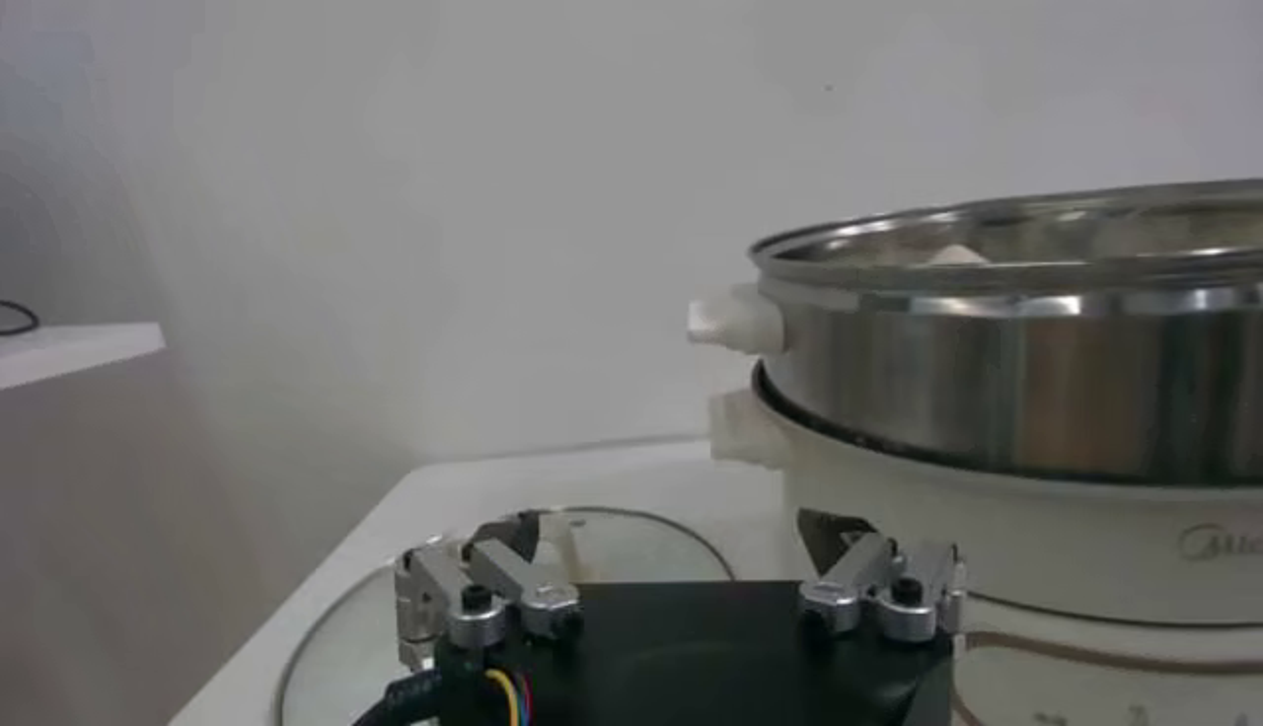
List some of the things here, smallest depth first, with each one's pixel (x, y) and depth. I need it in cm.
1. stainless steel steamer pot: [1115, 336]; 19.5 cm
2. white electric cooker: [1062, 391]; 20.6 cm
3. white shelf: [42, 354]; 39.4 cm

